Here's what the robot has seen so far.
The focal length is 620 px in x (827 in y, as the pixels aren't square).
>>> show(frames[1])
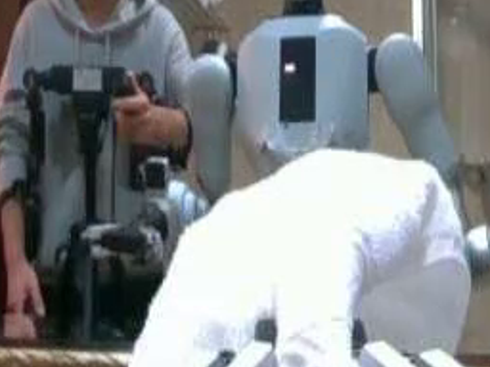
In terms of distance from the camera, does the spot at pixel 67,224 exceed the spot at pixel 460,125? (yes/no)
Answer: no
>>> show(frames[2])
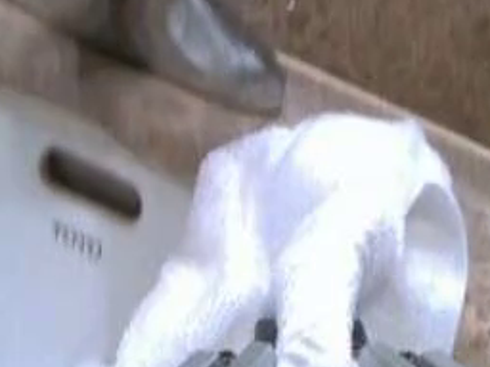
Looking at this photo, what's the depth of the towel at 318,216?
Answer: 18 cm
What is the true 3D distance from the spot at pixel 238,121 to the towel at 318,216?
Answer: 11 cm
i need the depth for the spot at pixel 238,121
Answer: 29 cm
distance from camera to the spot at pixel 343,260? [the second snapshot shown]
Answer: 17 cm
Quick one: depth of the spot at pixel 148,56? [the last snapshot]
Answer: 28 cm
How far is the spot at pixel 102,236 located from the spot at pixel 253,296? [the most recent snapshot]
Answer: 13 cm
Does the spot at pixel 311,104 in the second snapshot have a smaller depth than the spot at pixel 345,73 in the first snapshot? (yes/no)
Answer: yes
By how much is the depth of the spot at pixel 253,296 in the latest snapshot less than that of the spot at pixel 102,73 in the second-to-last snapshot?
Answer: 106 cm
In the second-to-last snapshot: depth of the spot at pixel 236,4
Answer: 250 cm
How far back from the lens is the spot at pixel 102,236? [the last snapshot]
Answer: 29 cm
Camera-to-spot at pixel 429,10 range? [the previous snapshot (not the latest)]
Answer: 228 cm
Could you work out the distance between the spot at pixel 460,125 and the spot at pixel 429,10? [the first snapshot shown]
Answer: 35 cm
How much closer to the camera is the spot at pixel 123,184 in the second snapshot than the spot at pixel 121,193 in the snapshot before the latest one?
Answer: 98 cm
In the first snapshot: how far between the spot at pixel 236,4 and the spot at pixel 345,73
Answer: 158 cm
